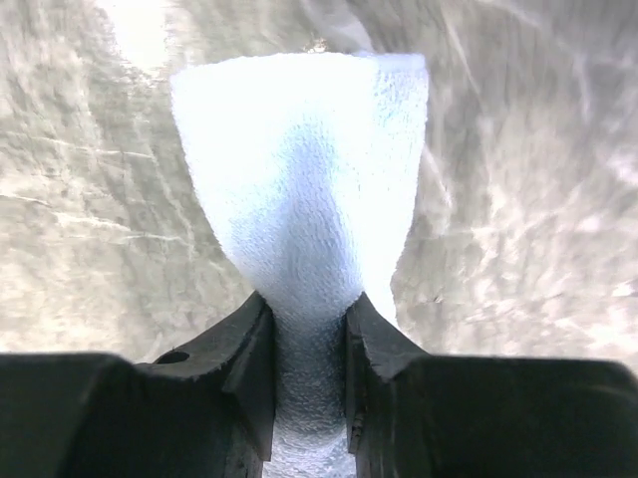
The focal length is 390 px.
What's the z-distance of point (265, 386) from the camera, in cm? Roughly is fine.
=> 8
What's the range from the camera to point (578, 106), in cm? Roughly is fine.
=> 16
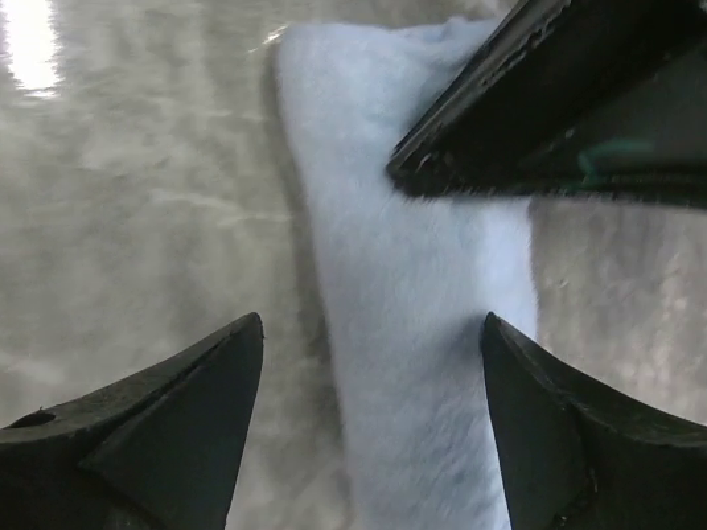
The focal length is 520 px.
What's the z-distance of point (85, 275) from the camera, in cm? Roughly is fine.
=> 17
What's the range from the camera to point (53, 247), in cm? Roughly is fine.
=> 17
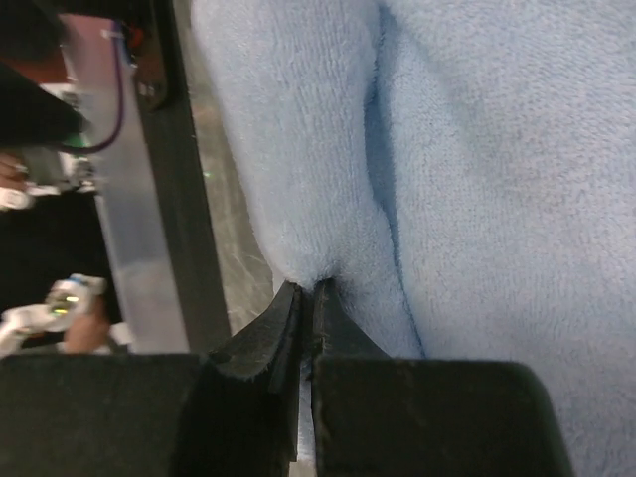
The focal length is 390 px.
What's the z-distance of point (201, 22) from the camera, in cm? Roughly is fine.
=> 13
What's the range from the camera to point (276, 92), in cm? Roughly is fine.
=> 12
